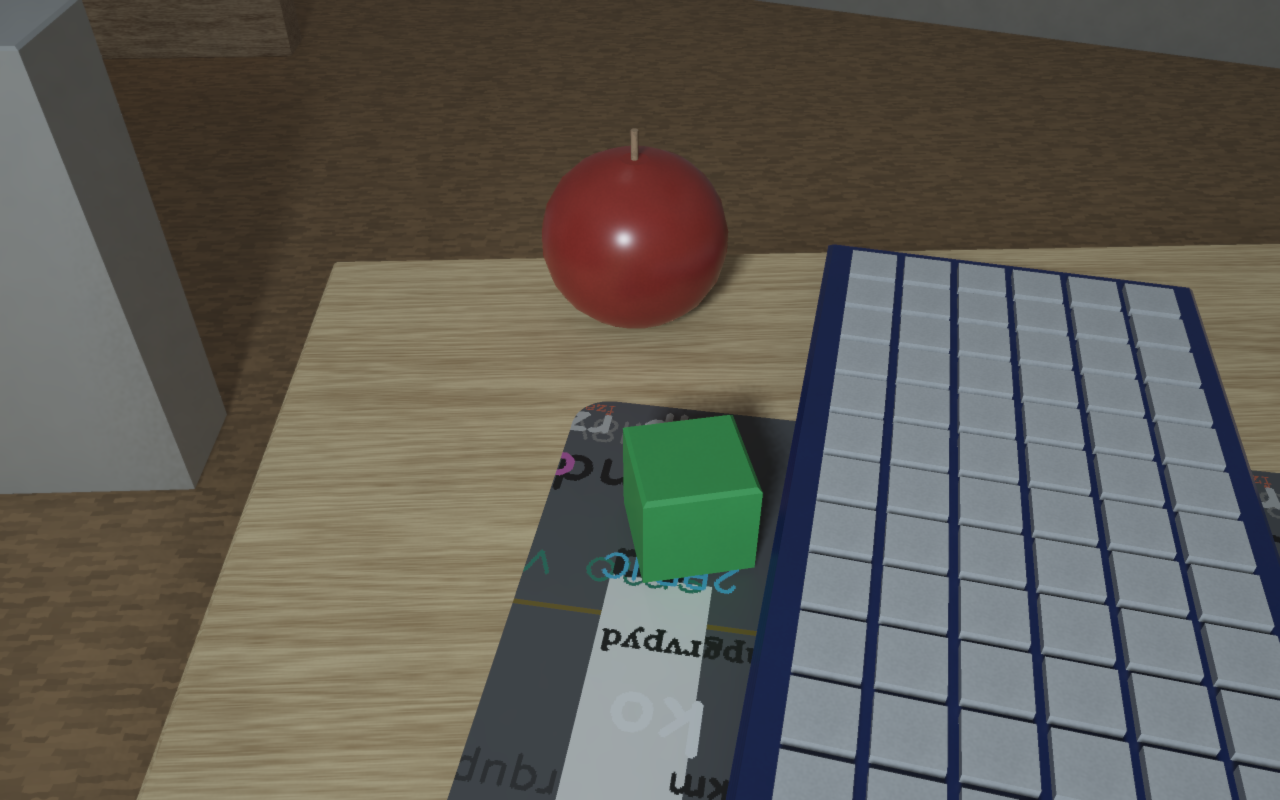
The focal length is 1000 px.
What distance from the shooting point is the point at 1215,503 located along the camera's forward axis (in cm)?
27.1

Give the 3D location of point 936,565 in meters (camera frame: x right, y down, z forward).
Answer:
(0.075, 0.042, 0.254)

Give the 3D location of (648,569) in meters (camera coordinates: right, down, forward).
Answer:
(0.002, 0.045, 0.266)

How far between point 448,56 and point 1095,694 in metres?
2.81

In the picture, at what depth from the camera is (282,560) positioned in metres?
0.28

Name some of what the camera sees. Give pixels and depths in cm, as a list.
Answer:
- cube (690,498): 25.3 cm

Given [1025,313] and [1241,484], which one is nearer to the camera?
[1241,484]

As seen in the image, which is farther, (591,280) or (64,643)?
(64,643)

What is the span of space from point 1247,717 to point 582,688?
150mm

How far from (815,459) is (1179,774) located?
0.12 metres

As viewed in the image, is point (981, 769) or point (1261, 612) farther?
point (1261, 612)

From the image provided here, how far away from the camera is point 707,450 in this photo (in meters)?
0.27

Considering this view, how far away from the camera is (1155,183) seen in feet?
7.21

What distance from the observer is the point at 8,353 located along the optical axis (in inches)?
51.09

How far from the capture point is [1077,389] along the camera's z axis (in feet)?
1.02

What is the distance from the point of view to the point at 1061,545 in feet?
0.85

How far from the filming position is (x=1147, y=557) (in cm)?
25.6

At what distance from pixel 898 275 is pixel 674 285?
8.9cm
